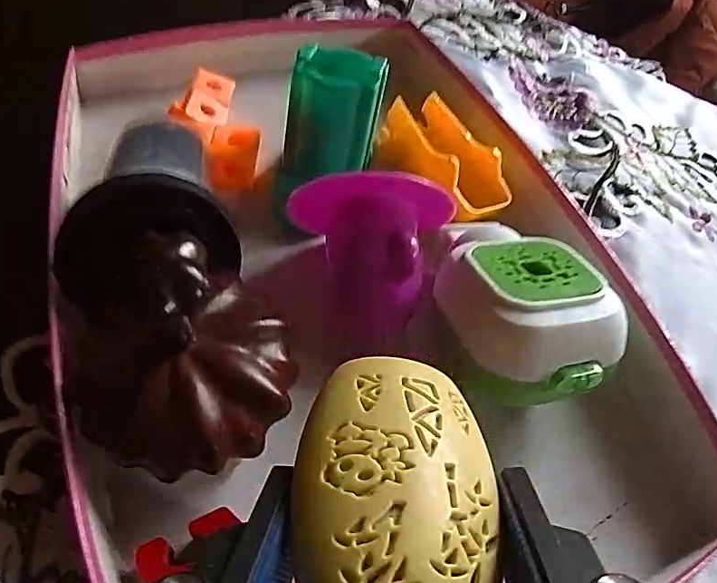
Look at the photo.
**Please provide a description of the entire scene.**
A shallow box with a pink edge and a pale interior holds a variety of colourful objects, including orange, green, purple, dark brown, and white-and-green items. In the foreground, a yellow egg-shaped object with carved patterns is positioned between dark gripper fingers. The box rests on a white cloth decorated with floral embroidery.

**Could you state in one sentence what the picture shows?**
The picture shows a gripper with a yellow, carved egg-shaped object between its fingers, above a pink-edged box of assorted colourful items.

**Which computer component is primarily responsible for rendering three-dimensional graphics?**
The graphics processing unit (GPU)

**how far the pink-edged box @ (247, 49) from pixel (446, 564)
Measure in cm. Roughly is fine. Leave out the unit.**
27

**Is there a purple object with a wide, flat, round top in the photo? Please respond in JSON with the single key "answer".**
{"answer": "yes"}

**What distance separates the point @ (157, 153) from the camera? Measure in cm. Roughly is fine. Leave out the unit.**
17

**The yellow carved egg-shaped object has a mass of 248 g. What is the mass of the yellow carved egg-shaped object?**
The yellow carved egg-shaped object has a mass of 248 g.

